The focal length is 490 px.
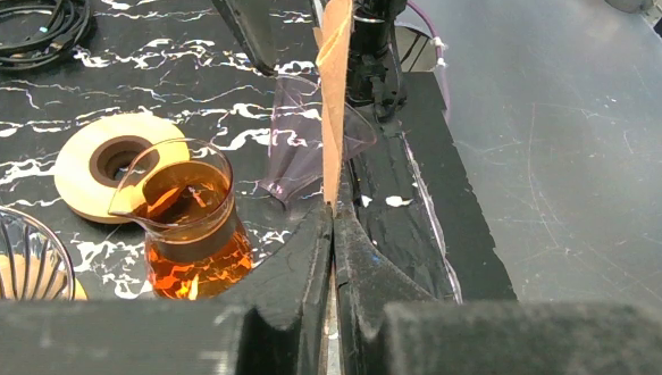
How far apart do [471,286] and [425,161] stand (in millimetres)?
142

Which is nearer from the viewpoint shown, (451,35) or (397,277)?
(397,277)

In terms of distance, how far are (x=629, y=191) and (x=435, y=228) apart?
23.5cm

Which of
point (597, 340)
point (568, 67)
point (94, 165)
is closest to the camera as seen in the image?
point (597, 340)

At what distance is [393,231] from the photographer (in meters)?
0.47

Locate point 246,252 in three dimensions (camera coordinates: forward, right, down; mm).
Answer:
(430, -72, 56)

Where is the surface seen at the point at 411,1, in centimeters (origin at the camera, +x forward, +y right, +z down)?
(68.5, 11.6, -26.6)

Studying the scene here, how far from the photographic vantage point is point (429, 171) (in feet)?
1.69

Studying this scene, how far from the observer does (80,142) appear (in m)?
0.46

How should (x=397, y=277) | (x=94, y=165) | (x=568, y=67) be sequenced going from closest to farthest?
(x=397, y=277)
(x=94, y=165)
(x=568, y=67)

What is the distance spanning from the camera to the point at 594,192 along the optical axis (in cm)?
52.3

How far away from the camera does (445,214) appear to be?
0.49m

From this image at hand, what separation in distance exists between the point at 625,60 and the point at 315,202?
49.9cm

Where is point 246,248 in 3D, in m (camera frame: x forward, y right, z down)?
(0.430, -0.072, 0.052)

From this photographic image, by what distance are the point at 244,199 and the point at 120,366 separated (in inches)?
17.69

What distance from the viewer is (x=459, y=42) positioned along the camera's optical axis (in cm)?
64.6

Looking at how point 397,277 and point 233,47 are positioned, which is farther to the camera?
point 233,47

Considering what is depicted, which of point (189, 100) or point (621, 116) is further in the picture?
point (621, 116)

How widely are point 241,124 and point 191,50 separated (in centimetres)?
13.3

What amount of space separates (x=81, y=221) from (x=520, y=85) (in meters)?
0.52

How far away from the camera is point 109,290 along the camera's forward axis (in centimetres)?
41.6

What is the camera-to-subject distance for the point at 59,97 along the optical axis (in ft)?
1.73

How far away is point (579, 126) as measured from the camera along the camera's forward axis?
0.58 meters
